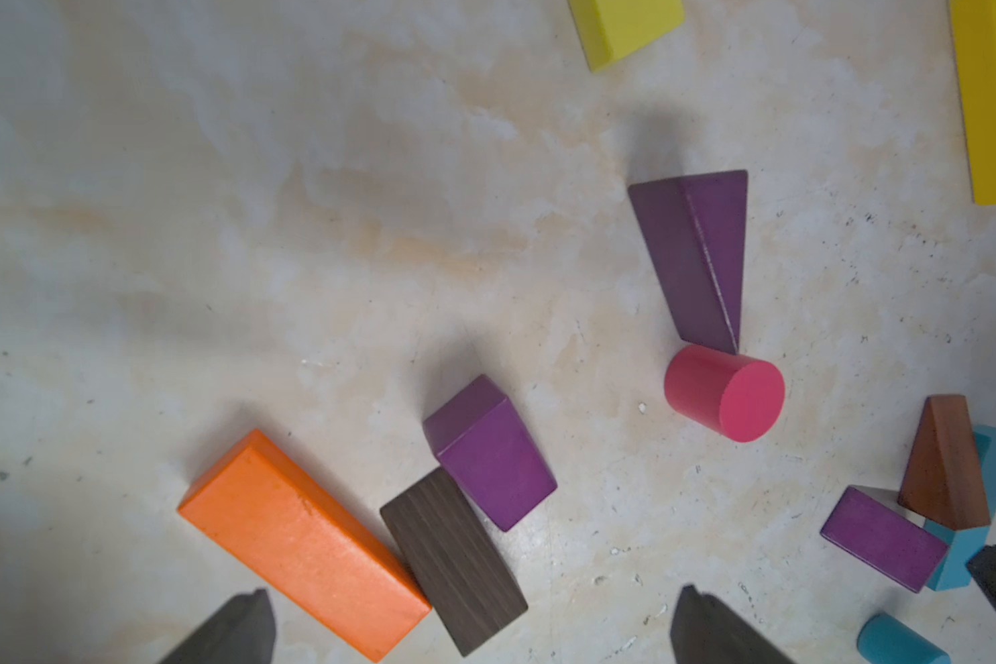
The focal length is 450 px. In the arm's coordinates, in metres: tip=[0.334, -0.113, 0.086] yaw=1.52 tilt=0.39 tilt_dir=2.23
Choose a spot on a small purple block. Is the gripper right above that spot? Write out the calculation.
Small purple block: at (477, 436)
Going straight down, the gripper lands at: (399, 453)
Offset right in the picture ~ 0.022 m
Offset up in the picture ~ 0.013 m
Picture right, in the arm's axes = (cos(yaw), sin(yaw)) = (cos(1.52), sin(1.52)) = (0.051, 0.999)
Picture up, in the arm's axes = (-sin(yaw), cos(yaw)) = (-0.999, 0.051)
Move = offset right * picture right + offset up * picture up = 0.022 * (0.051, 0.999) + 0.013 * (-0.999, 0.051) = (-0.012, 0.023) m
Goal = tip + move = (0.334, -0.113) + (-0.012, 0.023) = (0.322, -0.090) m
Length of the move = sqrt((-0.012)**2 + 0.023**2) = 0.026 m
Lined up (within 0.02 m)? 0.026 >= 0.02, so no
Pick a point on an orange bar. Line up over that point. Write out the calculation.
Orange bar: at (254, 501)
Going straight down, the gripper lands at: (399, 453)
Offset right in the picture ~ -0.048 m
Offset up in the picture ~ -0.003 m
Picture right, in the arm's axes = (cos(yaw), sin(yaw)) = (cos(1.52), sin(1.52)) = (0.051, 0.999)
Picture up, in the arm's axes = (-sin(yaw), cos(yaw)) = (-0.999, 0.051)
Move = offset right * picture right + offset up * picture up = -0.048 * (0.051, 0.999) + (-0.003) * (-0.999, 0.051) = (0.001, -0.048) m
Goal = tip + move = (0.334, -0.113) + (0.001, -0.048) = (0.335, -0.161) m
Length of the move = sqrt(0.001**2 + (-0.048)**2) = 0.048 m
Already lined up (within 0.02 m)? 0.048 >= 0.02, so no
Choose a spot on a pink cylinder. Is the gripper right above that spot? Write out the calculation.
Pink cylinder: at (724, 389)
Going straight down, the gripper lands at: (399, 453)
Offset right in the picture ~ 0.112 m
Offset up in the picture ~ 0.023 m
Picture right, in the arm's axes = (cos(yaw), sin(yaw)) = (cos(1.52), sin(1.52)) = (0.051, 0.999)
Picture up, in the arm's axes = (-sin(yaw), cos(yaw)) = (-0.999, 0.051)
Move = offset right * picture right + offset up * picture up = 0.112 * (0.051, 0.999) + 0.023 * (-0.999, 0.051) = (-0.017, 0.113) m
Goal = tip + move = (0.334, -0.113) + (-0.017, 0.113) = (0.317, 0.000) m
Length of the move = sqrt((-0.017)**2 + 0.113**2) = 0.114 m
Lined up (within 0.02 m)? 0.114 >= 0.02, so no
